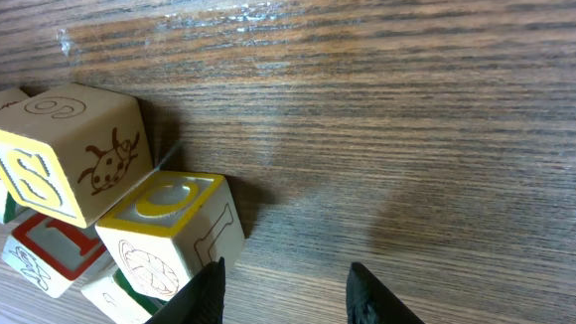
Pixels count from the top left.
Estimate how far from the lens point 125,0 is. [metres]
Estimated at 0.082 metres.

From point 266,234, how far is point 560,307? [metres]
That's roughly 0.088 metres.

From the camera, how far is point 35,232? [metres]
It's roughly 0.121 metres from the lens.

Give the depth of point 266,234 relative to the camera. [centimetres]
Around 11.3 centimetres.

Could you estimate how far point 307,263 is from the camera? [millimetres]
Depth: 115 millimetres.

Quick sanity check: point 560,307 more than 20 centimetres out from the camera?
No.

